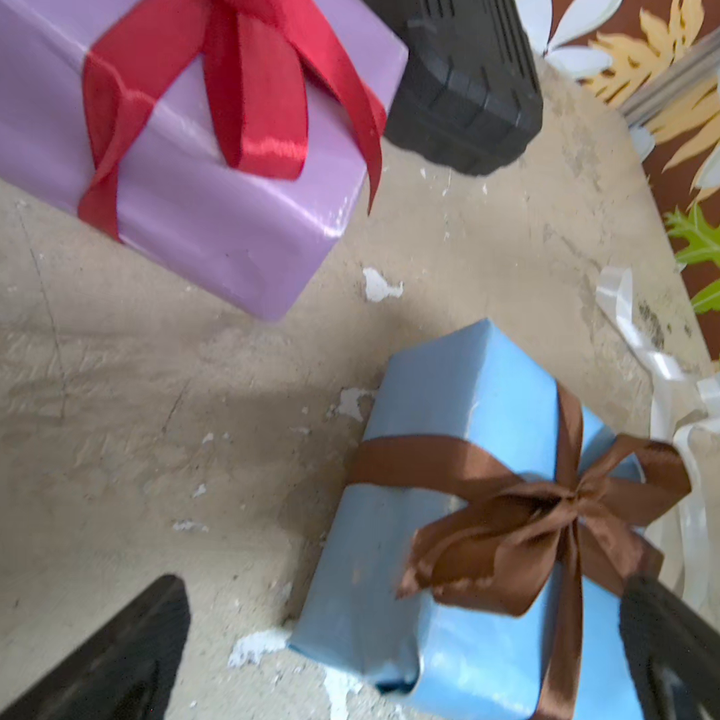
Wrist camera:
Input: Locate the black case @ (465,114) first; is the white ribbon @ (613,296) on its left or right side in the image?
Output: right
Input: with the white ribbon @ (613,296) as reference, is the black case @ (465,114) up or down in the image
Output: up
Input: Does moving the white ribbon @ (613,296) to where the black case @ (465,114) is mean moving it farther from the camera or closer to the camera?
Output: closer
